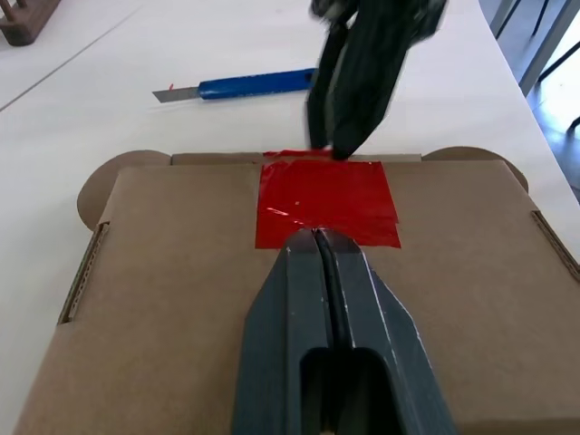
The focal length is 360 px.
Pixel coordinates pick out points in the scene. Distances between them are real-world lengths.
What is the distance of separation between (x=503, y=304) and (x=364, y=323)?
5.8 cm

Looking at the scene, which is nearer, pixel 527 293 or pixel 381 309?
pixel 381 309

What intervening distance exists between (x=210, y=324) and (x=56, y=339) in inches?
1.48

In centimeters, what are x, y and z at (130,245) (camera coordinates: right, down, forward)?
(-4.8, 0.8, 10.8)

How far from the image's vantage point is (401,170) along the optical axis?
0.442 ft

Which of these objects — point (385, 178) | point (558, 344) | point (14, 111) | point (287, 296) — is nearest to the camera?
point (287, 296)

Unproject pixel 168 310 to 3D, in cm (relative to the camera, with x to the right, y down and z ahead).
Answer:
(-3.3, 2.4, 9.5)

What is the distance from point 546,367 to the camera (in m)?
0.087

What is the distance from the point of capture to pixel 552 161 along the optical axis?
9.68 inches

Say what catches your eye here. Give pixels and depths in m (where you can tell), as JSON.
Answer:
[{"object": "blue cutter", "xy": [249, 86]}, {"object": "red tape", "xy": [326, 202], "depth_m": 0.120}]

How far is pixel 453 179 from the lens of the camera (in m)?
0.132

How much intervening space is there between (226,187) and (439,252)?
2.88 inches

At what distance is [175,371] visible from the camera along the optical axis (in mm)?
83

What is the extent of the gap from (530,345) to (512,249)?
0.100ft

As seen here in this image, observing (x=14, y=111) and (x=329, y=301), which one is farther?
(x=14, y=111)

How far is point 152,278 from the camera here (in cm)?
10.2

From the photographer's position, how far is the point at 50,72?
0.319 metres

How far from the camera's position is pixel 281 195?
12.2 cm
